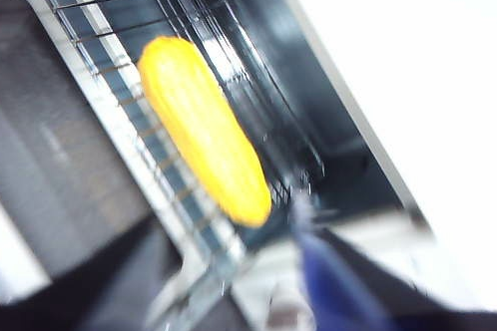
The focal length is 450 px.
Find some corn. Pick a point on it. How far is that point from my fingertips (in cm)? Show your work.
Where the fingertips would meet: at (237, 243), depth ≈ 12.3 cm
Corn: at (182, 91), depth ≈ 27.4 cm
Forward = object depth − fingertip depth = 27.4 − 12.3 = 15.1 cm
Right of the fingertips ≈ -3.2 cm
Down from the fingertips ≈ -5.6 cm
Distance = √(forward² + right² + down²) = √(15.1² + (-3.2)² + (-5.6)²) = 16.4 cm
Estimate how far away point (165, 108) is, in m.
0.279
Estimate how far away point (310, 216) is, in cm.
34.8
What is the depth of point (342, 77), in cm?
23.9
